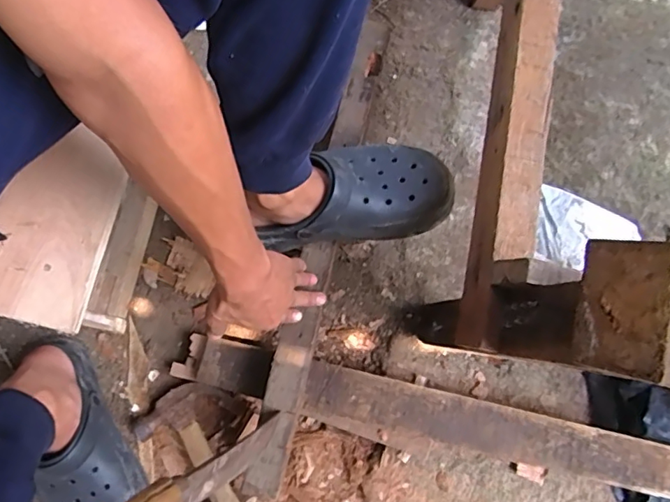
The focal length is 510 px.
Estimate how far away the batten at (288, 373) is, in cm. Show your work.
Endpoints: (319, 245), (259, 500)
Actual size: about 30.6 cm
Apparent size = sqrt((319 - 259)^2 + (500 - 245)^2) = 262 px
Distance = focal length * actual size / apparent size = 510 * 30.6 / 262 = 59.6 cm
